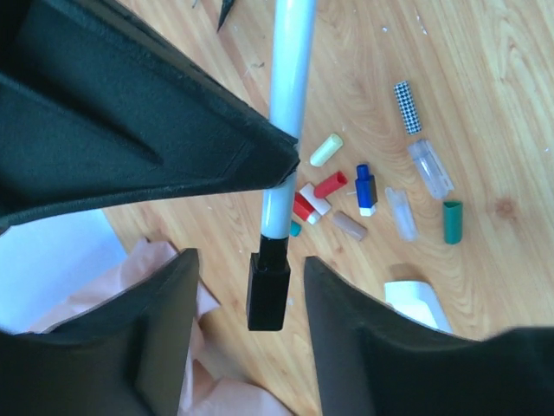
<question>Pixel [21, 279] — depth? Report lengths in inches. Roughly is fine. Reply in plain English.</question>
<answer>About 22 inches.</answer>
<question>Measure pixel [191, 264] to pixel [241, 350], straight line. Report lengths in inches. Roughly is fine. Reply in plain English.</question>
<answer>I get 18 inches.</answer>
<question>Which of these is closer to the viewer: pixel [162, 307] or pixel [238, 397]? Reply in plain English.</question>
<answer>Pretty sure it's pixel [162, 307].</answer>
<question>What's the distance to pixel [191, 264] from the camera position? Report lengths in inches. Roughly is fine. Reply in plain English.</question>
<answer>5 inches, roughly.</answer>
